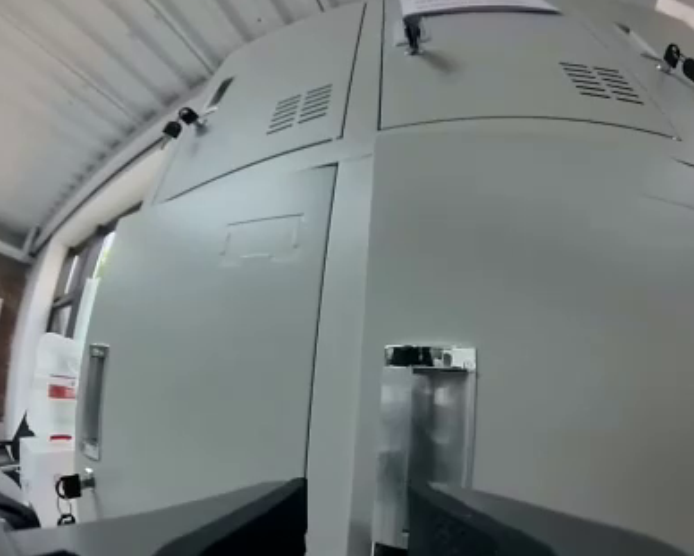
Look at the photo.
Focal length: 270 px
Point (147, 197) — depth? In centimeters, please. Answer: 33.0 centimeters.
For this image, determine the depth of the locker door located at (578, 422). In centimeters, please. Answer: Around 8.8 centimeters.
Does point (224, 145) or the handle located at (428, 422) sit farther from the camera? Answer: Looks like point (224, 145).
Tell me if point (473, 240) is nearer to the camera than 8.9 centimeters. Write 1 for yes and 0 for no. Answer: 0
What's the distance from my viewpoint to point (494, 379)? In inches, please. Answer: Looks like 4.3 inches.
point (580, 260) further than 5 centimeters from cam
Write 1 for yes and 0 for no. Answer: 1
